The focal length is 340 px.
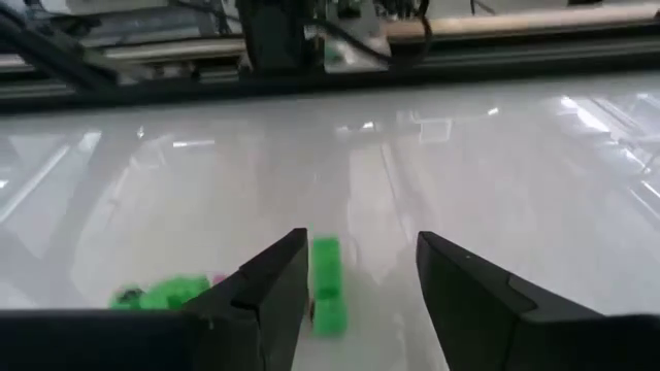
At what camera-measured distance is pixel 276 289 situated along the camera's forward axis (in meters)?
0.069

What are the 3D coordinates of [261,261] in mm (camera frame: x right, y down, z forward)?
(-17, 18, 80)

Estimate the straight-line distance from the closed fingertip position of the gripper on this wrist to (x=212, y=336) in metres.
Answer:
0.073

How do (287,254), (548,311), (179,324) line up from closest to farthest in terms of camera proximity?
1. (179,324)
2. (548,311)
3. (287,254)

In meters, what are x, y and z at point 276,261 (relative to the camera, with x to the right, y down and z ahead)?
(-0.013, 0.018, 0.080)

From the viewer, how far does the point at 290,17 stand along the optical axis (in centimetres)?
24.8

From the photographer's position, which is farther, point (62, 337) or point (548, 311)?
point (548, 311)

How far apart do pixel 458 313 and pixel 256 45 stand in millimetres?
249

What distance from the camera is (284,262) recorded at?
0.079 m

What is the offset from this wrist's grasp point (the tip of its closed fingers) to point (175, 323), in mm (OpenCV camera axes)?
(-27, -4, -74)

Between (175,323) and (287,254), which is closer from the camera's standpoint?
(175,323)

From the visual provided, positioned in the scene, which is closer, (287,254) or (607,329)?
(607,329)

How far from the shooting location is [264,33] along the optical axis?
25.6 cm

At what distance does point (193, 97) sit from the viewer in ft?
0.987

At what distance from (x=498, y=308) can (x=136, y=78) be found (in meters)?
0.328

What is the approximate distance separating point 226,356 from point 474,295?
5.2 centimetres

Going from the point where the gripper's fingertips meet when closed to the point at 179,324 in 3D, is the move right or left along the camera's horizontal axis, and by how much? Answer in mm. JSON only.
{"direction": "left", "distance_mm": 26}

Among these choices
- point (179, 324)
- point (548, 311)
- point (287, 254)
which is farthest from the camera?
point (287, 254)

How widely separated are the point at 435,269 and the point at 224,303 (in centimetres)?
5.6

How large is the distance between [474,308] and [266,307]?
0.143 ft

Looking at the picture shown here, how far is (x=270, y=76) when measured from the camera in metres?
0.292

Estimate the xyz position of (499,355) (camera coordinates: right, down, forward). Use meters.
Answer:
(0.032, 0.032, 0.063)

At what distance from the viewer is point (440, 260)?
8.7cm

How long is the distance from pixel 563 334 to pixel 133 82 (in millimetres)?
340

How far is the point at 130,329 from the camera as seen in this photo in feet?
0.115

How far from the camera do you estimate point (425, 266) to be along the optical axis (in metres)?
0.098
